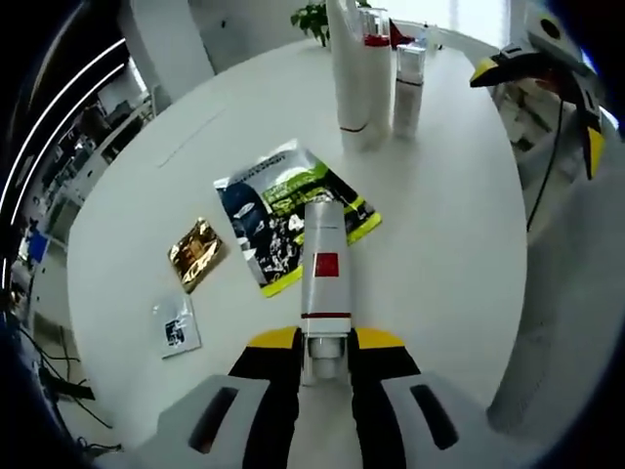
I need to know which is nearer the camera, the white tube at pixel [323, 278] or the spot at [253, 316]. the white tube at pixel [323, 278]
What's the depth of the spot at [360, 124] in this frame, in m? 0.192 m
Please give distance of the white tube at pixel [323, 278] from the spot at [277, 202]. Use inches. 4.3 in
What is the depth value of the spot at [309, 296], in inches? 4.4 in
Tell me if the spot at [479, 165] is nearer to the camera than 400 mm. yes
